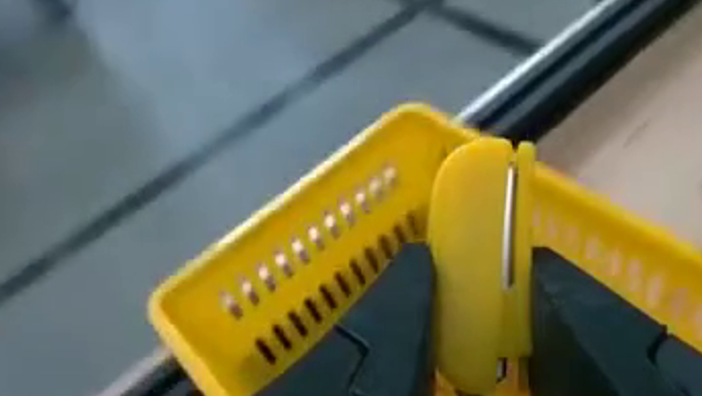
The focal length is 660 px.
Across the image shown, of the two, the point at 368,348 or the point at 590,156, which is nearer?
the point at 368,348

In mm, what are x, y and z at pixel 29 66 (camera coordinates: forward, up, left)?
(2520, 483, 1164)

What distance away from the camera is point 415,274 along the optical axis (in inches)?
3.70

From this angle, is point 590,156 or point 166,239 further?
point 166,239

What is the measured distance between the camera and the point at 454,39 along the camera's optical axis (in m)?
1.84

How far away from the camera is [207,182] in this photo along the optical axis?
5.648 feet

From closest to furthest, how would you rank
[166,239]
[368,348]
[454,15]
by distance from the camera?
[368,348], [166,239], [454,15]

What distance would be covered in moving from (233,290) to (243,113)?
171.7 cm

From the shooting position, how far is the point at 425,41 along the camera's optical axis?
6.133ft

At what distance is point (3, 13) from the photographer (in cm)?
290.9

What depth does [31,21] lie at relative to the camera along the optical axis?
279.4 cm

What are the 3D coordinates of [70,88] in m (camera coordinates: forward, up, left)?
(2.306, 0.369, 0.932)

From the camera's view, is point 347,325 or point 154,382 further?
point 154,382

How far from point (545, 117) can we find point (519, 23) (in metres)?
1.62

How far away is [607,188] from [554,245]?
69mm

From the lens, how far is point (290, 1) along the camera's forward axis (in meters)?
2.29

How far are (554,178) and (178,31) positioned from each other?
2350mm

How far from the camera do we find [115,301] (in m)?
1.52

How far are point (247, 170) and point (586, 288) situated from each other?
5.390ft

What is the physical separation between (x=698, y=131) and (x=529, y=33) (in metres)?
1.59

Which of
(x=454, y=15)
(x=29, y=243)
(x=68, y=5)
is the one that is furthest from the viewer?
(x=68, y=5)

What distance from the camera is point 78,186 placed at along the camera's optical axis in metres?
1.89

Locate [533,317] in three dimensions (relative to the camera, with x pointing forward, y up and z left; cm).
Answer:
(8.9, -1.6, -2.5)
